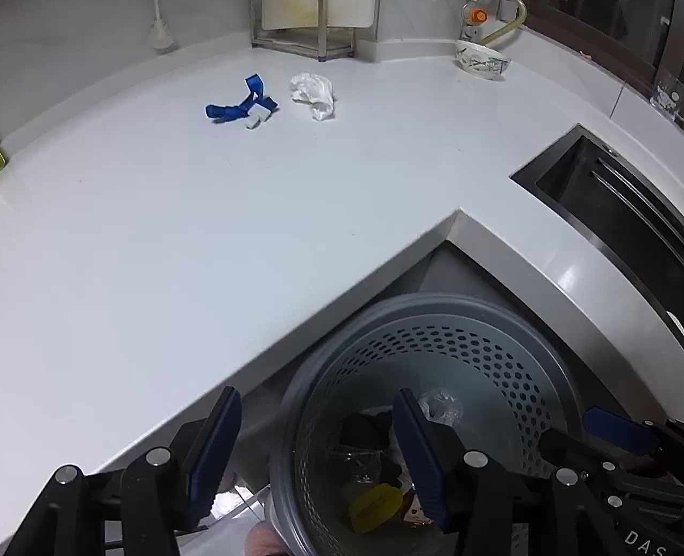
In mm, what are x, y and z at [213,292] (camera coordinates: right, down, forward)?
(-74, 7, 181)

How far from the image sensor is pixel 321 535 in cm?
18.8

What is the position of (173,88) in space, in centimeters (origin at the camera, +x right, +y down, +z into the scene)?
(-25.2, -30.5, 40.4)

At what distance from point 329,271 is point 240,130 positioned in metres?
0.20

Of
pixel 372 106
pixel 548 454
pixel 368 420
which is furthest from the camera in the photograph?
pixel 368 420

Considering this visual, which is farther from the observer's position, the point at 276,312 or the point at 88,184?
the point at 88,184

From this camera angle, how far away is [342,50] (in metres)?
0.49

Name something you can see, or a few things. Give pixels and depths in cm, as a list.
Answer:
- wad (312, 94): 32.0 cm

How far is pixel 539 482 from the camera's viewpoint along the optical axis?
0.07 metres

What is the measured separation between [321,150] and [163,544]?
29.1 centimetres

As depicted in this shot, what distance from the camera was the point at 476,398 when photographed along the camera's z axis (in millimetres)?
344

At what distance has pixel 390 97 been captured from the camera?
0.38m

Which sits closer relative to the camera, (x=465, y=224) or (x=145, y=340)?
(x=145, y=340)

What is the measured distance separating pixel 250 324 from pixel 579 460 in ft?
0.61

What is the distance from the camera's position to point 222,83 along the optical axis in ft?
1.32

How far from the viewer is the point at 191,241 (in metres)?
0.20

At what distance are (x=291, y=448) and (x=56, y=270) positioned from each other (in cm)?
22.2

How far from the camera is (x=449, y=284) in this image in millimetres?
309
